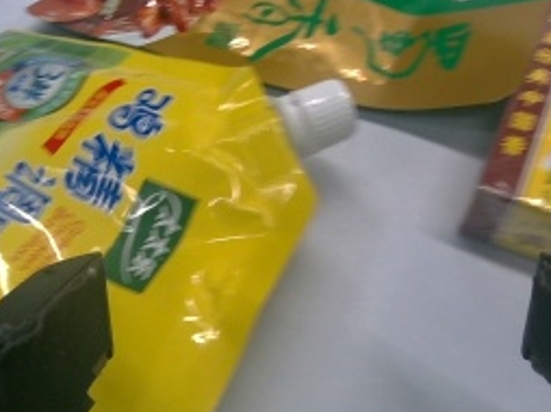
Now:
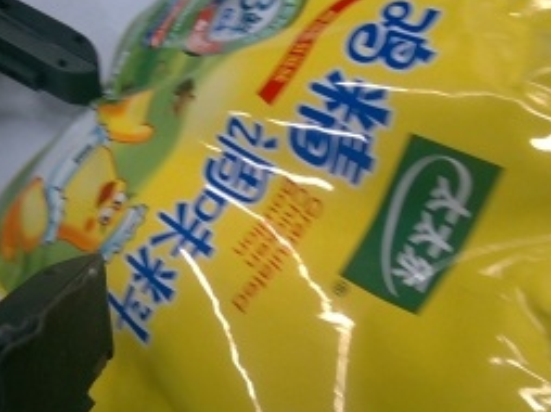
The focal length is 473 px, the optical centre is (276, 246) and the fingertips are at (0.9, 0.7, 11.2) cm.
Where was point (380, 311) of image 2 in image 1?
[118, 288]
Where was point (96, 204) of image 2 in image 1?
out of view
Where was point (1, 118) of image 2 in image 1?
out of view
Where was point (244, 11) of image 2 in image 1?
[36, 79]
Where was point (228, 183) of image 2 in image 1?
[11, 208]
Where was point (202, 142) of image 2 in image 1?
out of view
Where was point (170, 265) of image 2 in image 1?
out of view
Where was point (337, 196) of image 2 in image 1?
[95, 219]
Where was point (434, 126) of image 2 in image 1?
[162, 173]
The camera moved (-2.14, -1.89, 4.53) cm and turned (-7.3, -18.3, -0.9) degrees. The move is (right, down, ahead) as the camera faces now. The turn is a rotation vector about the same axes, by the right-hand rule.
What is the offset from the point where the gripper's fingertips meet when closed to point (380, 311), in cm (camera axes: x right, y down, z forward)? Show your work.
In image 1: (118, 288)
Lens distortion: small
Corrected for the turn = (118, 288) rotated by (7.3, 18.3, 0.9) degrees = (275, 225)
Shift in x = 275 - 380 = -105 px
Pixels from centre = 275 - 276 = -1 px
Depth = (focal length * move right - pixels from centre * move ahead) / shift = (473 * (-2.14) - (-1) * 4.53) / (-105) = (-1012.22 - (-4.53)) / (-105) = -1007.69 / (-105) = 9.6 cm
Right of the camera = (x - centre x) * depth / focal length = (380 - 276) * 9.6 / 473 = 2.1 cm
Down from the camera = (y - centre y) * depth / focal length = (311 - 246) * 9.6 / 473 = 1.3 cm
Offset = (right, down, depth) - fingertips = (2.1, 1.3, 9.6) - (0.9, 0.7, 11.2) = (1.2, 0.6, -1.6) cm
Would closing now pinch that exact spot? yes
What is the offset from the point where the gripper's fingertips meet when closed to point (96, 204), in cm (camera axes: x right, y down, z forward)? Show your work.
In image 1: out of view, so can't triangulate
Depth by eye ~ 12.9 cm
Right of the camera = (x - centre x) * depth / focal length = (96 - 276) * 12.9 / 473 = -4.9 cm
Down from the camera = (y - centre y) * depth / focal length = (204 - 246) * 12.9 / 473 = -1.1 cm
Offset = (right, down, depth) - fingertips = (-4.9, -1.1, 12.9) - (0.9, 0.7, 11.2) = (-5.8, -1.8, 1.7) cm
Would closing now pinch that exact spot? no
